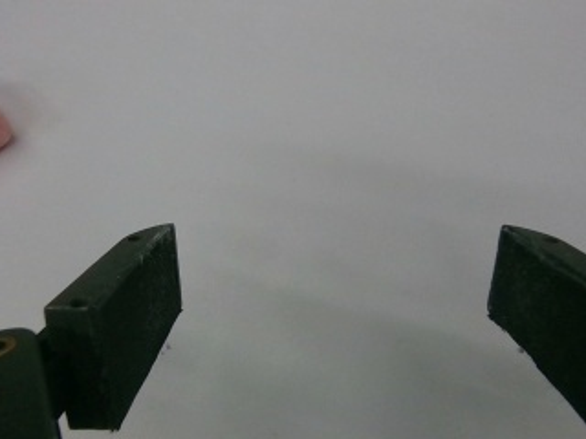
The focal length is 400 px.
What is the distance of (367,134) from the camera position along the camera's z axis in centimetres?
17.5

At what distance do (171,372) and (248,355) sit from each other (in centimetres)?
2.3

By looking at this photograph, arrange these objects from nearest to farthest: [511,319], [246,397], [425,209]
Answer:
[511,319]
[246,397]
[425,209]

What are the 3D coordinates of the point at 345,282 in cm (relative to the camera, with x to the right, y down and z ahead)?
(1.8, 2.1, 13.4)

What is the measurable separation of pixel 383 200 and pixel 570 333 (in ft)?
0.289

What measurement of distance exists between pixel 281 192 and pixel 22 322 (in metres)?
0.099

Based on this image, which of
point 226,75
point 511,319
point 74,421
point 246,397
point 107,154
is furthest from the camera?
point 226,75

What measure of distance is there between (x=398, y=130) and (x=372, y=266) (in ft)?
0.230

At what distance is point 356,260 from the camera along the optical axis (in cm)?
13.9

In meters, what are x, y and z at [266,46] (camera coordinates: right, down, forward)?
(-0.014, -0.095, 0.219)

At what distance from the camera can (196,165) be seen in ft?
0.554

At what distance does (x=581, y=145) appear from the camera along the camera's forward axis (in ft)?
0.544

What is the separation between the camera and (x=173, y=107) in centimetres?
19.2

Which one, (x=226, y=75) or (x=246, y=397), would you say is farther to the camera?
(x=226, y=75)

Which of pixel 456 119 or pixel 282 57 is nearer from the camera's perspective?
pixel 456 119

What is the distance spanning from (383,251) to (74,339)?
10.3 centimetres

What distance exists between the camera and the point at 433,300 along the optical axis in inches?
5.07

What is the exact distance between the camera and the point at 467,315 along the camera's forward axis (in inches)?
4.94

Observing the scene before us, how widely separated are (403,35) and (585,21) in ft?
0.345

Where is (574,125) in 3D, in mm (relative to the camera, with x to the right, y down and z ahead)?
(125, -42, 173)

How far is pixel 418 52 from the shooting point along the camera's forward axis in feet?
0.689

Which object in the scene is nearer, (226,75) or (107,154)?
(107,154)

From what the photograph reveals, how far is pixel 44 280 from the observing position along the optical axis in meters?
0.140
